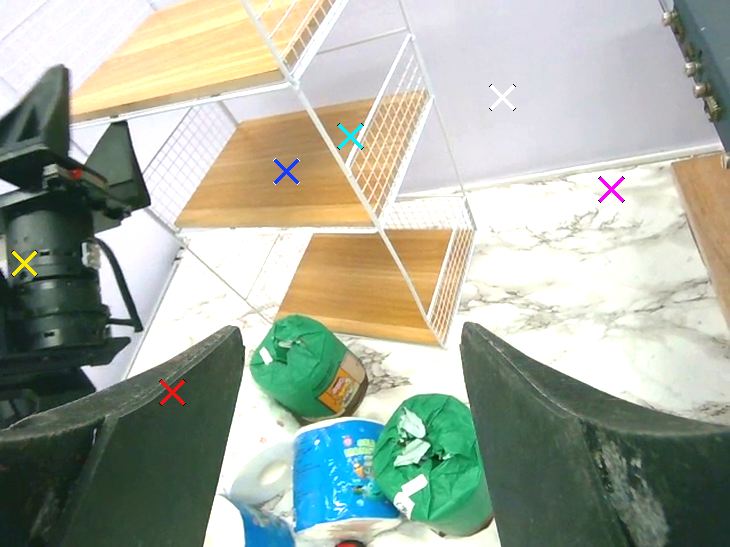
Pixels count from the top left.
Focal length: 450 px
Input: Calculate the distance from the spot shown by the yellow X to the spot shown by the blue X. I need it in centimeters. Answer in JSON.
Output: {"estimate_cm": 27.7}
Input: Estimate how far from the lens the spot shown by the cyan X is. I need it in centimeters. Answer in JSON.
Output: {"estimate_cm": 50.2}
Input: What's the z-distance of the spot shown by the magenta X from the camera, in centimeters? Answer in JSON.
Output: {"estimate_cm": 62.3}
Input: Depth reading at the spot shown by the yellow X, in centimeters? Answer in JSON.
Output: {"estimate_cm": 30.5}
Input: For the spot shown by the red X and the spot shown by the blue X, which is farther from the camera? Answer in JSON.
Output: {"estimate": "spot shown by the blue X"}
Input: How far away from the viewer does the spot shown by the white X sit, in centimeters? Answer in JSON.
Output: {"estimate_cm": 60.4}
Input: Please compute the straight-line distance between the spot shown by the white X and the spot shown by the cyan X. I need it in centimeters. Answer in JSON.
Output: {"estimate_cm": 24.2}
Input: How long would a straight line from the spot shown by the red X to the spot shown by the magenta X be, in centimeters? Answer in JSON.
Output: {"estimate_cm": 66.9}
